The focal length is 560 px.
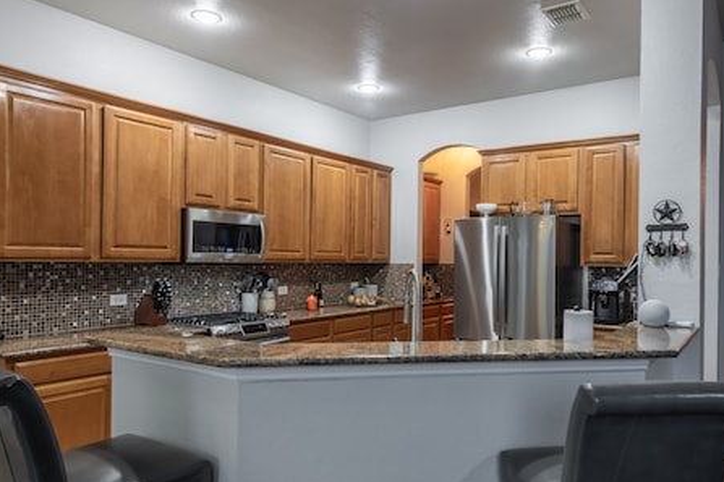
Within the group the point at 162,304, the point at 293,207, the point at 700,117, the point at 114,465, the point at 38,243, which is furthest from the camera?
the point at 293,207

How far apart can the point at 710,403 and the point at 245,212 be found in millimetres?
3597

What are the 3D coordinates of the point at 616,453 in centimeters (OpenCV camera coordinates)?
(63, 52, 139)

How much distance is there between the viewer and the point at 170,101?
422 centimetres

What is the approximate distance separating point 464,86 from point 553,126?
35.6 inches

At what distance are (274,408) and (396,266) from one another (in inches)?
169

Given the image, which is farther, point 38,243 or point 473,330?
point 473,330

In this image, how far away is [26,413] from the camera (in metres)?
1.47

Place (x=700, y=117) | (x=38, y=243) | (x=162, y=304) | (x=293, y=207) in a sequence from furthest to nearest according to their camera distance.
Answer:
(x=293, y=207), (x=162, y=304), (x=38, y=243), (x=700, y=117)

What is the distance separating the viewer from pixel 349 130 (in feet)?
19.6

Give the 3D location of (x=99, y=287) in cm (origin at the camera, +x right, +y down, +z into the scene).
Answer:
(-174, 30, 383)

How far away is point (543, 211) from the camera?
4.75 metres

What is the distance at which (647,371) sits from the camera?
6.41ft

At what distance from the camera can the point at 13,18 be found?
131 inches

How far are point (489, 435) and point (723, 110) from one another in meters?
3.21

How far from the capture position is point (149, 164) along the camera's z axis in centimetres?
374

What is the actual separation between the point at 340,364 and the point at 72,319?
260 centimetres

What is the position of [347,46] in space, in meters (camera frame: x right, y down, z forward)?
(-0.10, -1.40, 3.97)

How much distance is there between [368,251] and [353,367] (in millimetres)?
3956

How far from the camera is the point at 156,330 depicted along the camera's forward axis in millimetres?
3719

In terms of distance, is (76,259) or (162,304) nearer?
(76,259)

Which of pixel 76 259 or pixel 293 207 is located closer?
pixel 76 259

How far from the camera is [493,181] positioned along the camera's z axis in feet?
17.0
